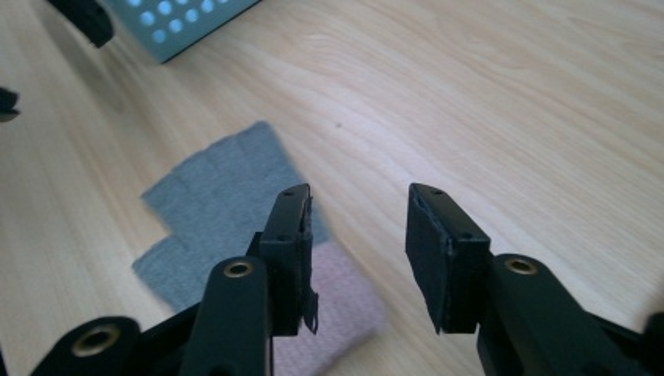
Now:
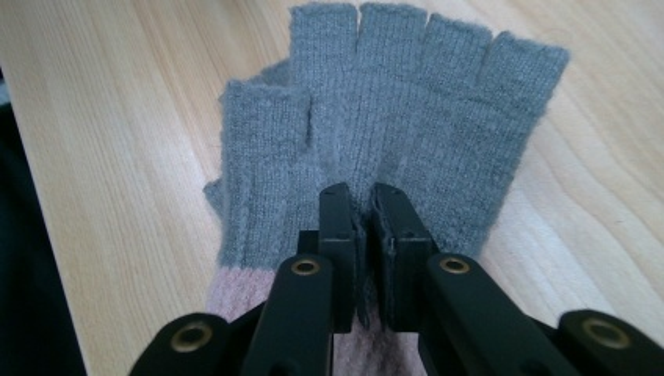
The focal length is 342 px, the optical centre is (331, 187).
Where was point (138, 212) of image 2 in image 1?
[81, 302]
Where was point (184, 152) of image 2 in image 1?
[117, 245]
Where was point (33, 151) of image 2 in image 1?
out of view
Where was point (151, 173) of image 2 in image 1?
[91, 267]
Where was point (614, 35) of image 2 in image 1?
[416, 90]
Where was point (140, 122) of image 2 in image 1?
[81, 231]
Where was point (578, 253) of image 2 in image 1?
hidden
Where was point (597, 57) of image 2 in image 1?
[408, 106]
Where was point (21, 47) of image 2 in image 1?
out of view
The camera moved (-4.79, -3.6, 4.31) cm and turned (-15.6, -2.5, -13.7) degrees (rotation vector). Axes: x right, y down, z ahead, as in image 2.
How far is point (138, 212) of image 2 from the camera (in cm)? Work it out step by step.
Same point in image 1: (81, 302)
Lens distortion: small
Without the rotation = (81, 302) rotated by (15.6, 2.5, 13.7) degrees = (102, 148)
Shift in y = 148 - 212 = -64 px
Pixels from centre = 148 - 187 = -39 px
Depth = (focal length · move down - pixels from centre · move ahead) / shift = (342 · (-3.6) - (-39) · 4.31) / (-64) = (-1231.2 - (-168.09)) / (-64) = -1063.11 / (-64) = 16.6 cm
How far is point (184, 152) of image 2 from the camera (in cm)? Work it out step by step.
Same point in image 1: (117, 245)
Lens distortion: small
Without the rotation = (117, 245) rotated by (15.6, 2.5, 13.7) degrees = (139, 102)
Shift in y = 102 - 152 = -50 px
Pixels from centre = 102 - 187 = -85 px
Depth = (focal length · move down - pixels from centre · move ahead) / shift = (342 · (-3.6) - (-85) · 4.31) / (-50) = (-1231.2 - (-366.35)) / (-50) = -864.85 / (-50) = 17.3 cm
